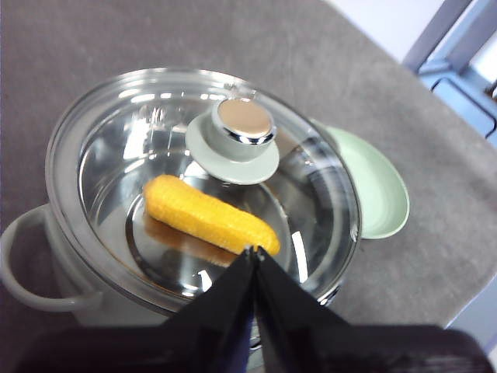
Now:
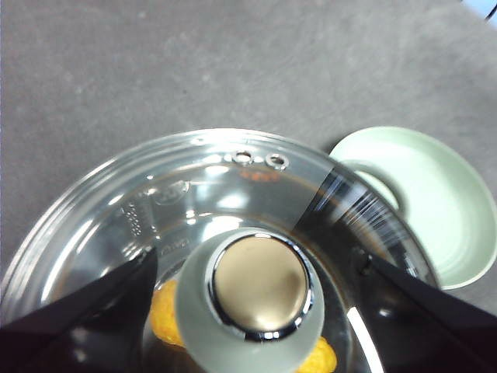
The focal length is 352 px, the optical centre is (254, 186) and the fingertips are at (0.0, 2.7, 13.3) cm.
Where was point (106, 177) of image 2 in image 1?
[135, 82]
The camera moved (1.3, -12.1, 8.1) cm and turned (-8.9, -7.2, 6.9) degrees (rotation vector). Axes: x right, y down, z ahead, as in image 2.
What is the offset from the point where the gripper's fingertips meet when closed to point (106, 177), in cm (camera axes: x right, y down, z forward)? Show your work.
Match in image 1: (135, 82)
Lens distortion: small
Without the rotation = (135, 82) rotated by (8.9, 7.2, -6.9) degrees = (162, 38)
Parallax in y = 38 - 177 = -139 px
Pixels from centre = 38 - 186 = -148 px
Depth = (focal length × move down - pixels from centre × move ahead) / parallax = (352 × (-12.1) - (-148) × 8.1) / (-139) = (-4259.2 - (-1198.8)) / (-139) = -3060.4 / (-139) = 22.0 cm
Right of the camera = (x - centre x) × depth / focal length = (106 - 254) × 22.0 / 352 = -9.2 cm
Down from the camera = (y - centre y) × depth / focal length = (177 - 186) × 22.0 / 352 = -0.6 cm
Offset = (right, down, depth) - fingertips = (-9.2, -0.6, 22.0) - (0.0, 2.7, 13.3) = (-9.2, -3.3, 8.7) cm
Is that point where the fingertips would close? no
